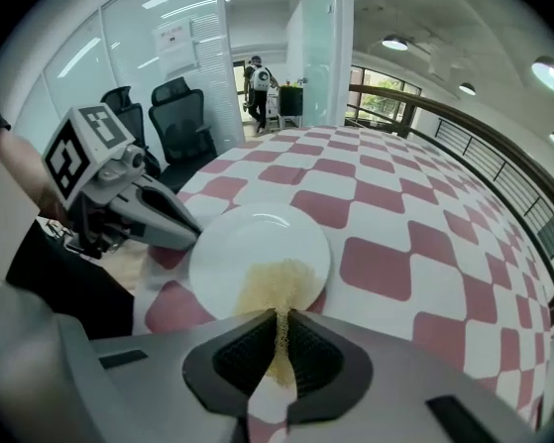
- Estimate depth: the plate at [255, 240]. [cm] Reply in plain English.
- From the lens, the plate at [255, 240] is about 17.4 cm away.
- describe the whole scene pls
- A gripper in the foreground is holding a pale yellow, spongy-looking piece over a round white plate on a table with a checkered cover. Another gripper with a marker cube is at the left, by the plate. Behind are black office chairs, glass partitions, a person standing in the background and a railing on the right.
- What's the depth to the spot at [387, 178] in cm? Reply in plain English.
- From where the picture was taken, the spot at [387, 178] is about 25.6 cm away.
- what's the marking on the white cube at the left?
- black and white square fiducial-style markers
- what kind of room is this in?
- It looks like an indoor office space with glass partitions.
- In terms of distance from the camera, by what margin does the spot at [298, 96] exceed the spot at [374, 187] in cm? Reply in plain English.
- The extra depth of the spot at [298, 96] over the spot at [374, 187] is 177.1 cm.
